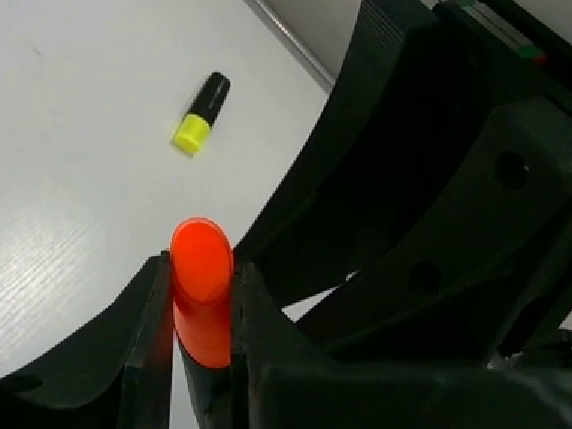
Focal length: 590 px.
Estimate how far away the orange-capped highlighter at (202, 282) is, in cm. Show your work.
True size ≈ 3.6 cm
Edge pixels: (202, 218), (202, 365)
Size in the image = 365 − 218 = 147 px
Distance = focal length × true size / size in the image = 590 × 3.6 / 147 = 14.4 cm
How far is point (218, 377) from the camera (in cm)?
15.8
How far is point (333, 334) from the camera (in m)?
0.150
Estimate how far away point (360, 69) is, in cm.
15.2
